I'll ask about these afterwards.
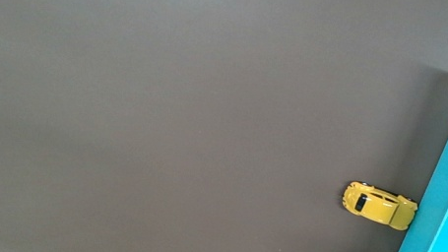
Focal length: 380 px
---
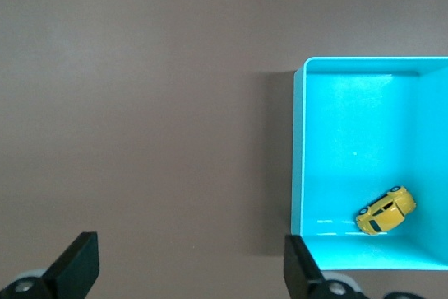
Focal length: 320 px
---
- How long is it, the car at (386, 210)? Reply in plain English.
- 10.5 cm end to end.
